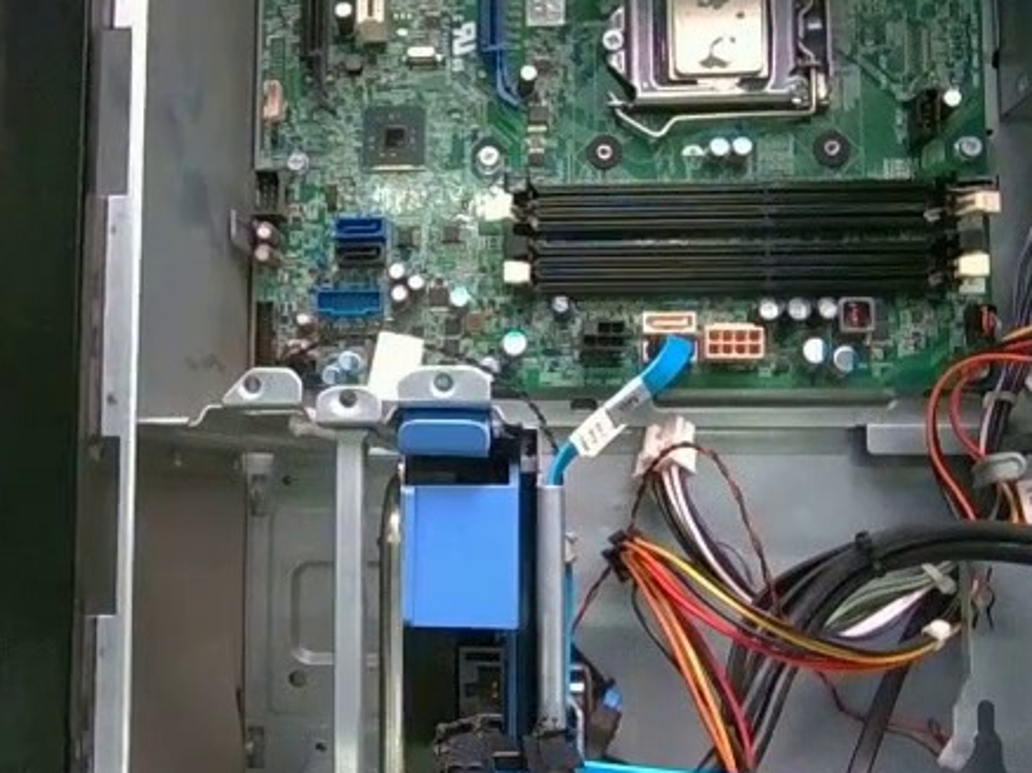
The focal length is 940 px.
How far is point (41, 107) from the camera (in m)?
0.170
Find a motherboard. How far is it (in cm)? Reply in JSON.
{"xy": [604, 102], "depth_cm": 32.0}
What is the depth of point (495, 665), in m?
0.177
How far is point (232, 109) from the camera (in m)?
0.310
